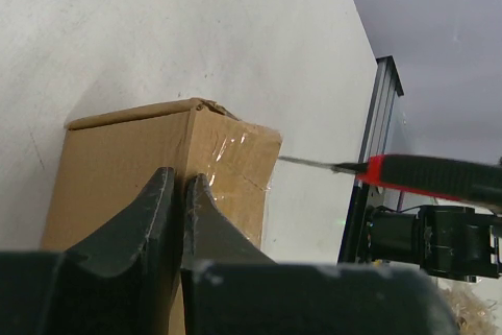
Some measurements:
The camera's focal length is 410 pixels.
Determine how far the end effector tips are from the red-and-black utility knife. 4.8 inches
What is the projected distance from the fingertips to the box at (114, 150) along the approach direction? 0.9 inches
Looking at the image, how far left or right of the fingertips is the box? Left by 1.2 inches
